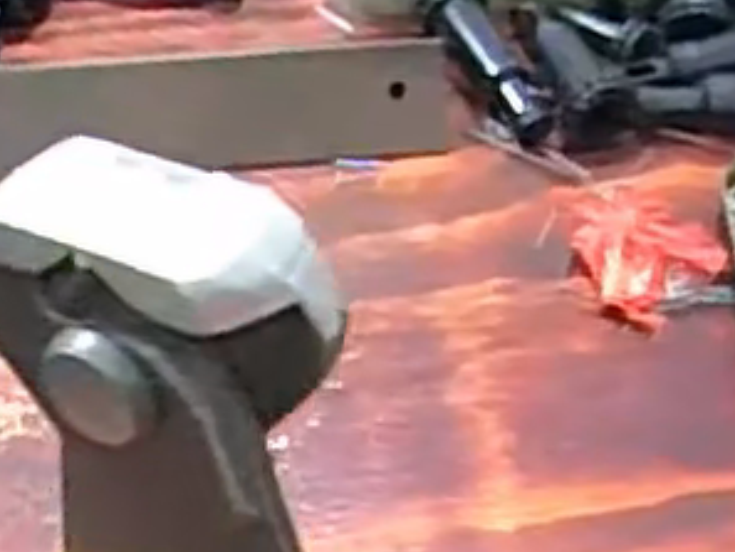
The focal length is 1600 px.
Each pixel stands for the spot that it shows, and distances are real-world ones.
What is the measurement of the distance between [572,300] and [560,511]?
0.076 metres

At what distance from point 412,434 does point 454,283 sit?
0.058 m

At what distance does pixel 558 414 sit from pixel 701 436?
0.039 meters

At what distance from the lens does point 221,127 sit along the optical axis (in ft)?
1.648

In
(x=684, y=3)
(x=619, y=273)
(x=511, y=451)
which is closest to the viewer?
(x=511, y=451)

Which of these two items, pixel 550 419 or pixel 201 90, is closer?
pixel 550 419

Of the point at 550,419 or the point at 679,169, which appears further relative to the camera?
the point at 679,169

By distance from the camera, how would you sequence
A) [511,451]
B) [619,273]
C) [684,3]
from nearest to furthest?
[511,451] → [619,273] → [684,3]

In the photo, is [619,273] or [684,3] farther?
[684,3]

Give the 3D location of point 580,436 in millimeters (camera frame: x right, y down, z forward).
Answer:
(58, 44, 438)

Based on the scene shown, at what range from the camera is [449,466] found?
0.425 metres

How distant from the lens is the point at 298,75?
0.505 m

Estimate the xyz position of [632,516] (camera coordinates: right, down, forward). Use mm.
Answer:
(69, 63, 420)

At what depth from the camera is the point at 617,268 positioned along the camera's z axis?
474mm

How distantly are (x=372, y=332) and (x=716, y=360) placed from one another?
9.9cm

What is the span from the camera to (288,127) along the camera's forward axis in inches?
19.90

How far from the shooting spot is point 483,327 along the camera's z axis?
18.14 inches

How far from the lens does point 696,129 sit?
52.6cm

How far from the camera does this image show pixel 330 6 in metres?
0.559

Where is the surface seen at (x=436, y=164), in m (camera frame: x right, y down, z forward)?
(0.022, -0.035, 0.505)

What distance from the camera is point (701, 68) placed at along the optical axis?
523mm

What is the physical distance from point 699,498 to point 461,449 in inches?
2.50

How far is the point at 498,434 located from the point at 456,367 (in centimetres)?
2.5
